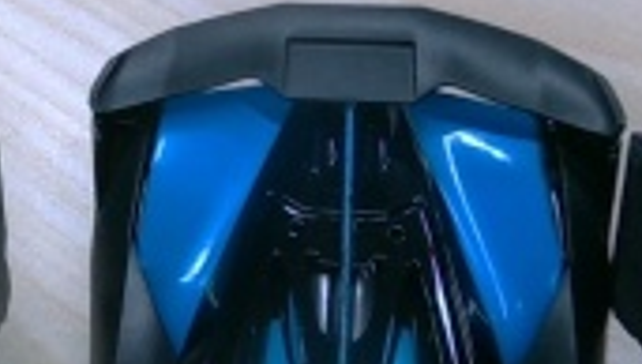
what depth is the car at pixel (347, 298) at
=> ~0.083 m
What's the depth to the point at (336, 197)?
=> ~0.085 m
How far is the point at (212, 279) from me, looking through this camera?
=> ~0.084 m
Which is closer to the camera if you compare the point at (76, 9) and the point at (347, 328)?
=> The point at (347, 328)
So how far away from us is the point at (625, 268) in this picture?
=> ~0.096 m
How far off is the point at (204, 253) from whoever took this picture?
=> ~0.084 m
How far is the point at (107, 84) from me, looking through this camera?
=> ~0.088 m
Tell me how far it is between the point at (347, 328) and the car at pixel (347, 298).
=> ~0.003 m
